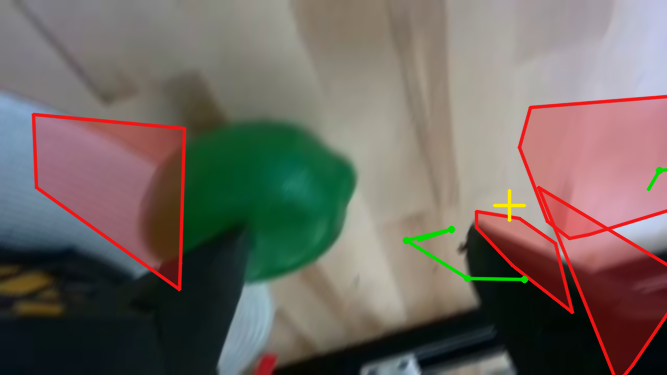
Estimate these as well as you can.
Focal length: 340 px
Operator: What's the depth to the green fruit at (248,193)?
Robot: 0.12m
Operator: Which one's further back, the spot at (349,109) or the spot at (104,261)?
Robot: The spot at (104,261)
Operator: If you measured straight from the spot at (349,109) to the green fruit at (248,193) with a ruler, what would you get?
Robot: 0.07m
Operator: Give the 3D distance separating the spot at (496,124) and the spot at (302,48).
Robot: 0.11m
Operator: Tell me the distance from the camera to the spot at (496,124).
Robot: 0.18m
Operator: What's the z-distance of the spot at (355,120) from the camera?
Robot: 0.17m
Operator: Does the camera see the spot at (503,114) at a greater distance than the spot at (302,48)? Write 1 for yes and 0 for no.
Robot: 1
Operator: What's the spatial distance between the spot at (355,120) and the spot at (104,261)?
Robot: 0.17m
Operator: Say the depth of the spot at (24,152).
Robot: 0.15m
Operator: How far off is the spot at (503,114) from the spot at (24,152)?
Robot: 0.23m
